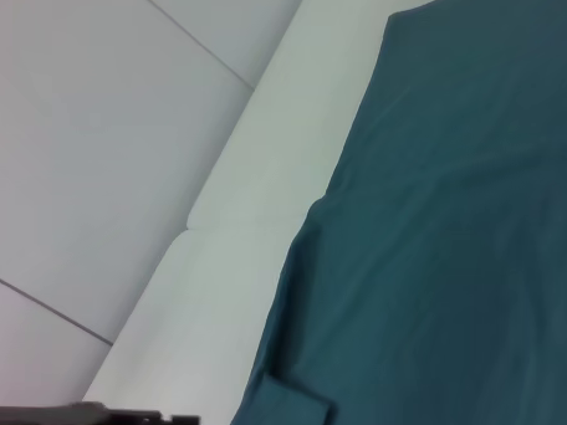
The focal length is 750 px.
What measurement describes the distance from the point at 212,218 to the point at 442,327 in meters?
0.427

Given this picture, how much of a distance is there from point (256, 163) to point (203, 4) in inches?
10.03

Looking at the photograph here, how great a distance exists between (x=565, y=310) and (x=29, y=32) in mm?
655

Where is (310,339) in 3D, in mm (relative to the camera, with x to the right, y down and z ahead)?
(21, 98, 582)

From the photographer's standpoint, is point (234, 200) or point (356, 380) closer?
point (356, 380)

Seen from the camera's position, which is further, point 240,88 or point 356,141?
point 240,88

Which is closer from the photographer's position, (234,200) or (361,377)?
(361,377)

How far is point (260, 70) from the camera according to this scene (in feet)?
3.355

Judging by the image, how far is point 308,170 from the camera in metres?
0.747

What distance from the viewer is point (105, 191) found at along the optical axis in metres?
0.891

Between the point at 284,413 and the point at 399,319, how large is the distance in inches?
4.33

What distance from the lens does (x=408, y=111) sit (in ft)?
2.187

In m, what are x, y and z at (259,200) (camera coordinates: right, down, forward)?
(-0.026, -0.012, 0.795)

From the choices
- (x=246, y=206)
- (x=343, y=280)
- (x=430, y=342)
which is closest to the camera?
(x=430, y=342)

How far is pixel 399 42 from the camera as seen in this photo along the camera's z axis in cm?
75.1

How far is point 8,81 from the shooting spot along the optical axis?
825 mm

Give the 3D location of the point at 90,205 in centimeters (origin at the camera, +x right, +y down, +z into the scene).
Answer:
(-22.4, -0.8, 88.1)

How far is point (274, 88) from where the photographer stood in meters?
0.940

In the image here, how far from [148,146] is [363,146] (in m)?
0.335

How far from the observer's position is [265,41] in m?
1.028

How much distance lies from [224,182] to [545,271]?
0.506 meters

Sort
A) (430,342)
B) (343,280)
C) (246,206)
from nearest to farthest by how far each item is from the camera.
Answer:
(430,342) → (343,280) → (246,206)

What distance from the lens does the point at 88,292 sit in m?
0.879
